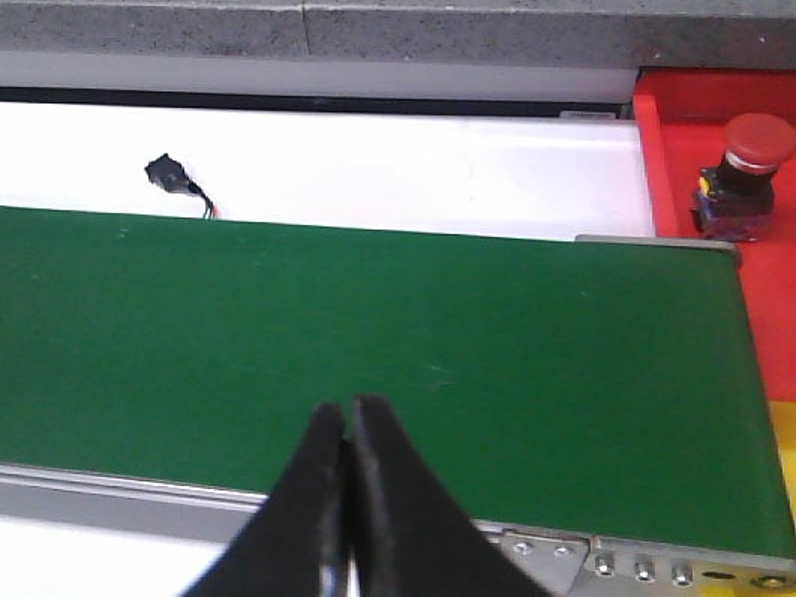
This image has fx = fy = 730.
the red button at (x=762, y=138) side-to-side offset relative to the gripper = 21.9 cm to the right
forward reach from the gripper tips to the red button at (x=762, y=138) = 28.7 cm
